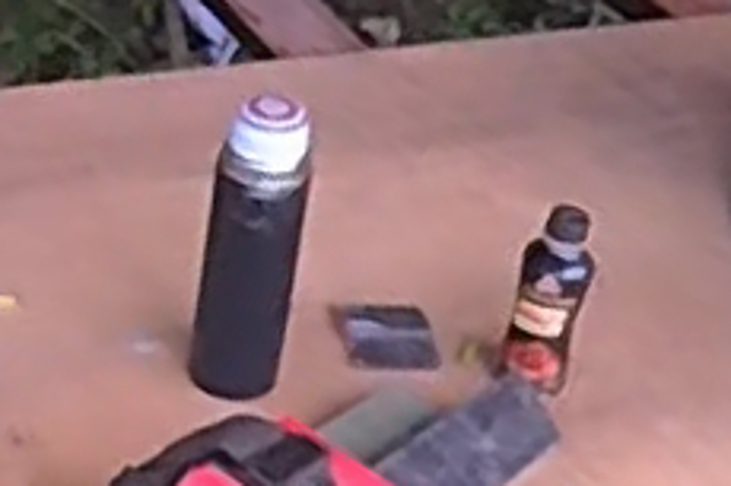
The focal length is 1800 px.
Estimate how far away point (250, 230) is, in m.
1.218
